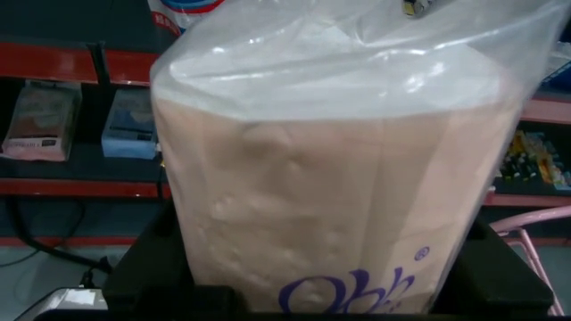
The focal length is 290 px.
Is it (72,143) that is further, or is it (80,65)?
(72,143)

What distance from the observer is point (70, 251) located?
0.968 meters

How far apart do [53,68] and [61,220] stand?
848 millimetres

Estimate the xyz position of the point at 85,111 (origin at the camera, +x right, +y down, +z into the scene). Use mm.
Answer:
(-497, -126, 728)

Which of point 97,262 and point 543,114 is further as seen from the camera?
point 97,262

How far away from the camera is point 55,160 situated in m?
0.674

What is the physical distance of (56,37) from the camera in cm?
32.2

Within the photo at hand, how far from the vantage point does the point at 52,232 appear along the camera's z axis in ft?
3.120

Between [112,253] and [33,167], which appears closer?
[33,167]

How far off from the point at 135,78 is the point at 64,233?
87.9 centimetres

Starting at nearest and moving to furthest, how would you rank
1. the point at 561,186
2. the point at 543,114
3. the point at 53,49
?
the point at 53,49, the point at 543,114, the point at 561,186

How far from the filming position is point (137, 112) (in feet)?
2.359

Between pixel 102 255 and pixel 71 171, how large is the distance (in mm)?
448

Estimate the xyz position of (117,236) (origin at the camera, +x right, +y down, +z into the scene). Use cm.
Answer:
(-55.8, 25.4, 97.9)

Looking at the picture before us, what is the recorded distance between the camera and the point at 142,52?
13.16 inches

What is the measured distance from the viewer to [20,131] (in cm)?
65.4

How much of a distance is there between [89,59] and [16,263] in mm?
996

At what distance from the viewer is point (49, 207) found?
974 mm

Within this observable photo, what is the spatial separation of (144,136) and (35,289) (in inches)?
27.52

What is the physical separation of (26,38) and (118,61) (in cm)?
9.2

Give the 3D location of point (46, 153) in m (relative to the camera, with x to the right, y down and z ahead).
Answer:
(-0.536, -0.017, 0.657)

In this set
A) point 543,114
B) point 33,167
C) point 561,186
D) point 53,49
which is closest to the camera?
point 53,49

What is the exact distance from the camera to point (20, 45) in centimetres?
31.7
